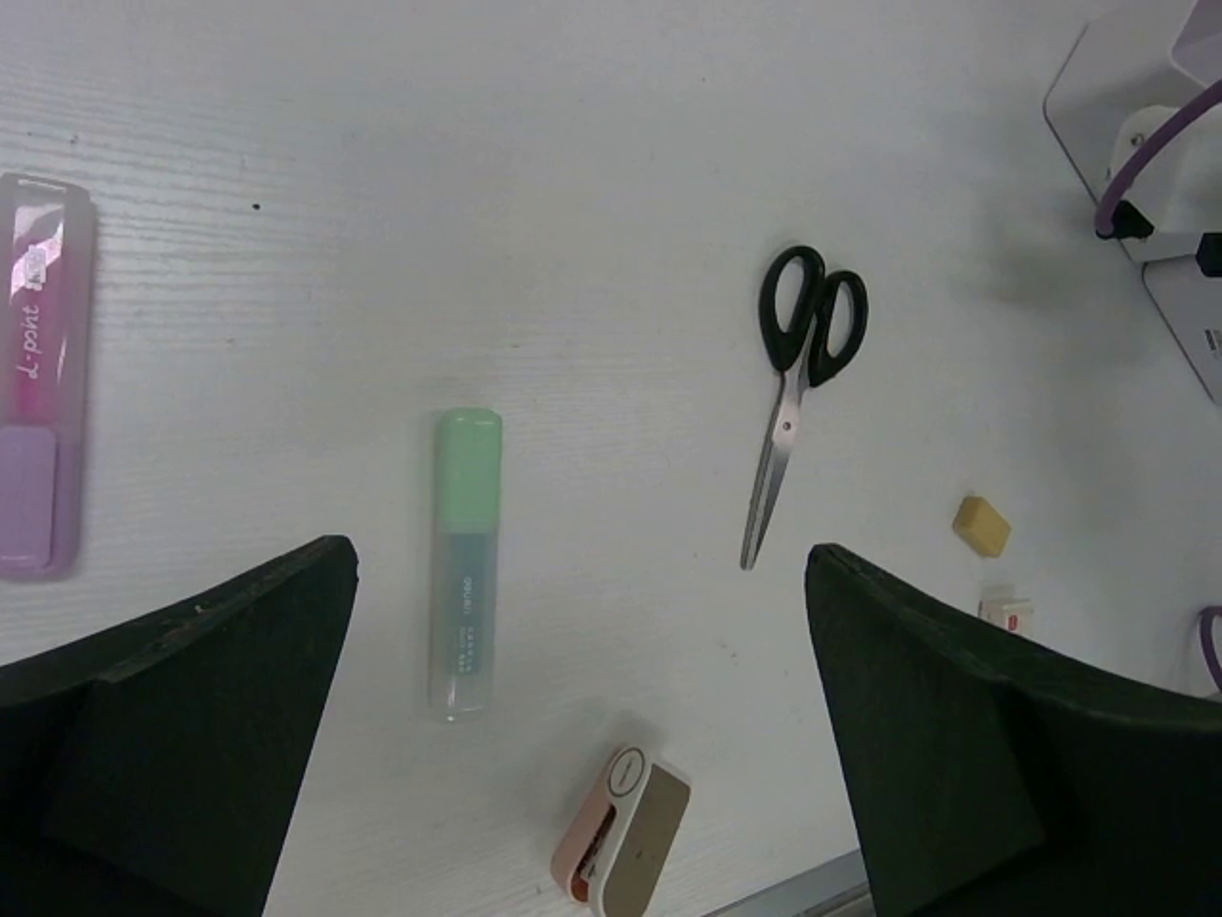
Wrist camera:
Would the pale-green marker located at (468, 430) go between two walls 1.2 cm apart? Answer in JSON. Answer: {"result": false}
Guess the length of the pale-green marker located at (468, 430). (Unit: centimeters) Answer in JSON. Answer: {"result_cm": 11.7}
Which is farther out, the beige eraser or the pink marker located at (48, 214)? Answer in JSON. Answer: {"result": "beige eraser"}
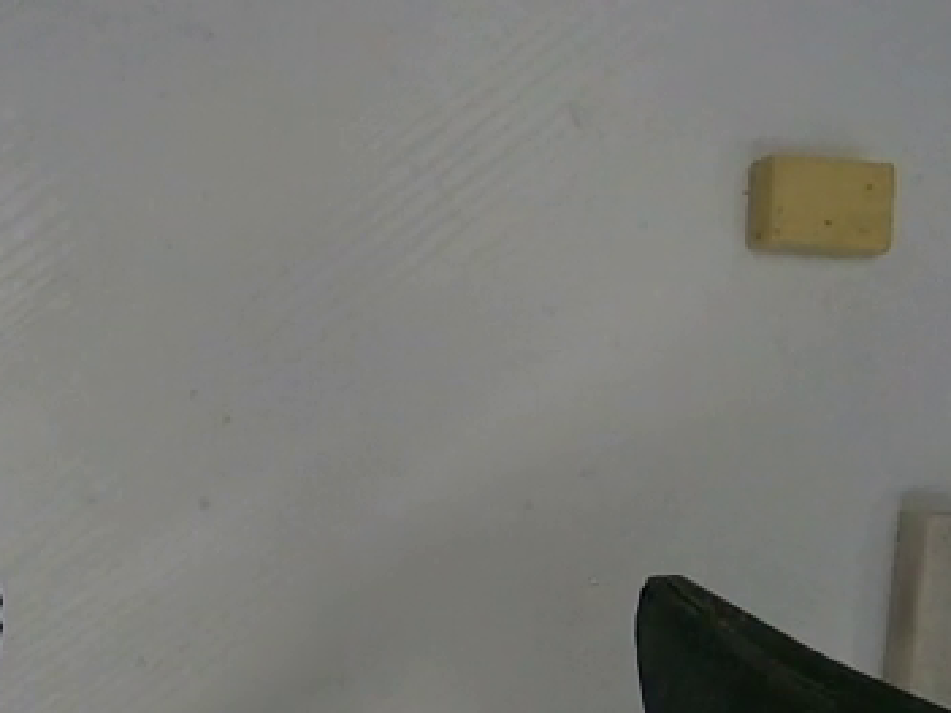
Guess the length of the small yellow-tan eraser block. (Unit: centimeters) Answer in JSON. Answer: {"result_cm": 3.4}
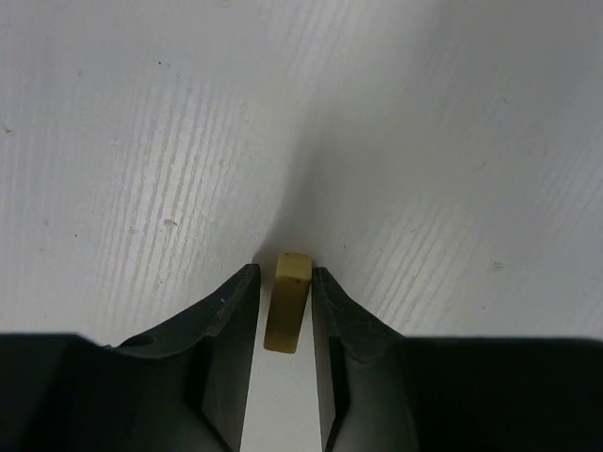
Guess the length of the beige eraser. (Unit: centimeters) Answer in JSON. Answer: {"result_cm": 3.6}
